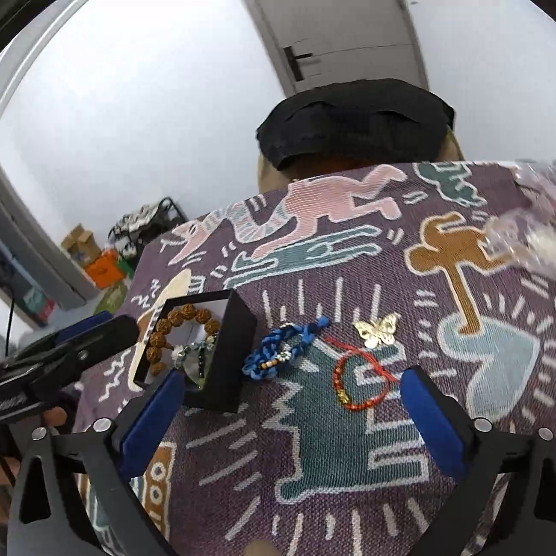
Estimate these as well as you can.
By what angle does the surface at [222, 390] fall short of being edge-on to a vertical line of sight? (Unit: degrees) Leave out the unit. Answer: 0
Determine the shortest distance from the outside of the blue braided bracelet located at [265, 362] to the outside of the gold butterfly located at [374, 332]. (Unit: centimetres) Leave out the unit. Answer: 3
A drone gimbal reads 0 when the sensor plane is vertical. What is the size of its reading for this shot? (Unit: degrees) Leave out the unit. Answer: 41
